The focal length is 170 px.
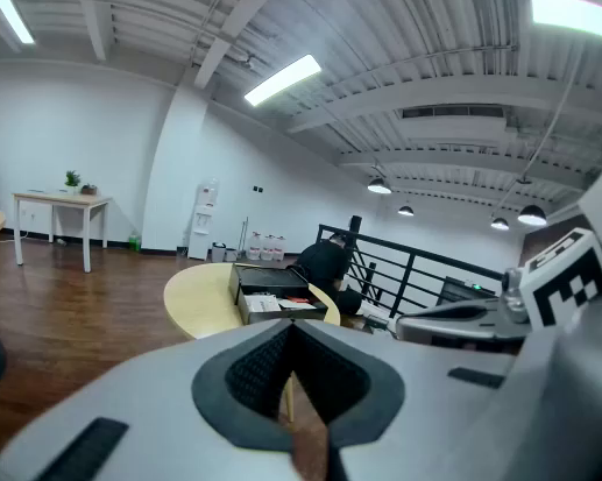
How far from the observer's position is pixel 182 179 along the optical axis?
6.883 feet

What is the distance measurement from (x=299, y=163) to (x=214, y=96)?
206.5 cm

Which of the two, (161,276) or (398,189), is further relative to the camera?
(398,189)

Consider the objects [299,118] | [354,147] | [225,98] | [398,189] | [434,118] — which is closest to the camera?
[434,118]

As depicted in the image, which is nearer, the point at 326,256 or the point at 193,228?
the point at 326,256

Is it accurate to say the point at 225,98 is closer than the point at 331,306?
No

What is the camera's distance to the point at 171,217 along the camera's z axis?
7.012ft

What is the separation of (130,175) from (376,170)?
545.3 cm

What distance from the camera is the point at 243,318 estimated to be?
0.42 meters

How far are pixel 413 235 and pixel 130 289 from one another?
643.5cm

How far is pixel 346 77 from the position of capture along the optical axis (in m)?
1.72

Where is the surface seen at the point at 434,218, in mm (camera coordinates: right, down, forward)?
(4098, -632, 4688)

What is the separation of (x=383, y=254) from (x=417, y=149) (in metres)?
3.06

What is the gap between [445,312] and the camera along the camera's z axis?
0.514 feet

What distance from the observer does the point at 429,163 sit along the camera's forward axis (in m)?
2.80

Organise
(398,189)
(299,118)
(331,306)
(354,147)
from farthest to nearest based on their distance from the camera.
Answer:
1. (398,189)
2. (354,147)
3. (299,118)
4. (331,306)

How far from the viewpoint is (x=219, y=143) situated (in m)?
2.41

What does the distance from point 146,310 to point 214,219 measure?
1862 mm

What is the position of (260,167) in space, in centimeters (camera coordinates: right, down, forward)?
(-73.7, -134.2, 299.7)

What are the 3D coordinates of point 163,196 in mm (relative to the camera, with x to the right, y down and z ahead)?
(-1894, -599, 1988)

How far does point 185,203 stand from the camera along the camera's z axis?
2.32m

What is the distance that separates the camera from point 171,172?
197.5 centimetres

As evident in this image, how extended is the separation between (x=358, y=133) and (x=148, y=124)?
354.8 cm
